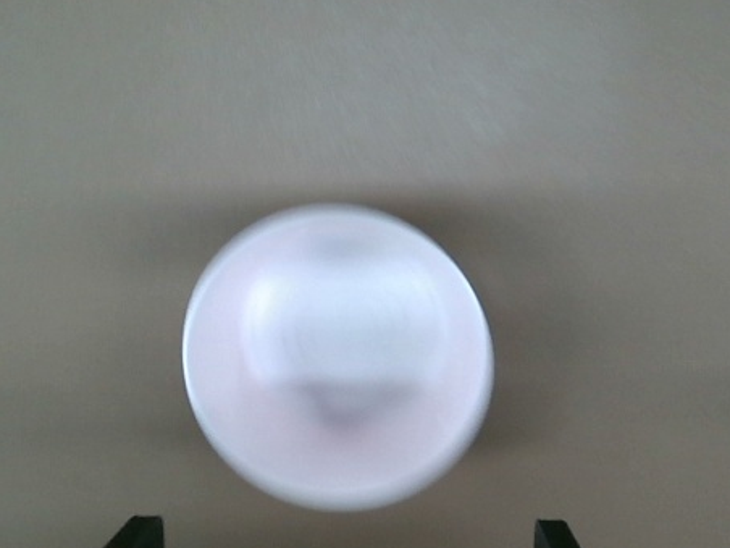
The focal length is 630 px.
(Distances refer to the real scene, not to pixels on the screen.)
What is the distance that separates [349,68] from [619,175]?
125mm

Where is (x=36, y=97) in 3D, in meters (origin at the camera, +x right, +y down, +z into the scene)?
(-0.142, -0.076, 0.277)

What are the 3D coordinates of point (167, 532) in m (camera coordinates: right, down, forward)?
(-0.099, 0.129, 0.312)

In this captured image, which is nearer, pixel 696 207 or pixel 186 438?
pixel 696 207

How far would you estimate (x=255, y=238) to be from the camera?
26.2 centimetres

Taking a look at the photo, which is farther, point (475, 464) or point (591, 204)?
point (475, 464)

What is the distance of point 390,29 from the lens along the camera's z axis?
0.265m

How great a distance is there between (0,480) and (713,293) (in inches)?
13.84

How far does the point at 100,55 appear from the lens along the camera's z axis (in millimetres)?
273

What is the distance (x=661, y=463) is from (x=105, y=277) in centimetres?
27.6

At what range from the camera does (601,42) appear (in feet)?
0.852

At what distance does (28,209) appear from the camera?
0.286 meters

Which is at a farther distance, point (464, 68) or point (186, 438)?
point (186, 438)

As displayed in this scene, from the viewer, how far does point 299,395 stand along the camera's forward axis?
10.99 inches

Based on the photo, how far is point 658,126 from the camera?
0.263m

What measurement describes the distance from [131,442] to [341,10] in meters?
0.220

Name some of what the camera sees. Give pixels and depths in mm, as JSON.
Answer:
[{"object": "pink bowl", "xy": [338, 356], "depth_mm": 280}]

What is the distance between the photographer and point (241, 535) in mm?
311
